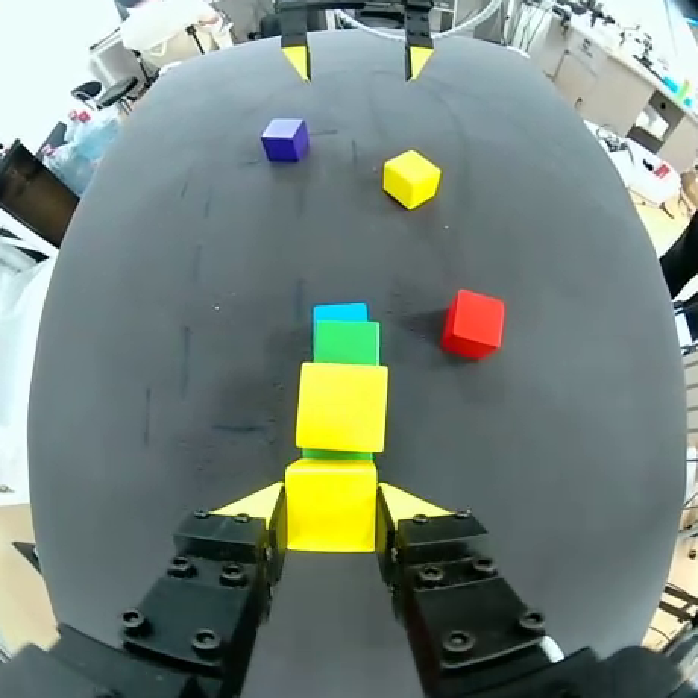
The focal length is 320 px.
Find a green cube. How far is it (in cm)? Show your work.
Pixel: (343, 343)
Endpoints: (315, 341), (378, 343)
Apparent size = √((378 - 315)² + (343 - 341)²) = 63 px
True size ≈ 2.9 cm
Depth = focal length × true size / apparent size = 320 × 2.9 / 63 = 14.7 cm
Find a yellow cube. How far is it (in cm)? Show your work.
Pixel: (340, 396)
Endpoints: (339, 450), (344, 364)
Apparent size = √((344 - 339)² + (450 - 364)²) = 86 px
True size ≈ 3.1 cm
Depth = focal length × true size / apparent size = 320 × 3.1 / 86 = 11.5 cm
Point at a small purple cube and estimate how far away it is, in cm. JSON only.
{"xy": [287, 135], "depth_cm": 21.4}
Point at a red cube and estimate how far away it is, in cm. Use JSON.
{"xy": [475, 317], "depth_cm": 17.2}
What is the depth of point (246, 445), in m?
0.200
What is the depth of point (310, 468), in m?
0.107
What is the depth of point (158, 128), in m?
0.288
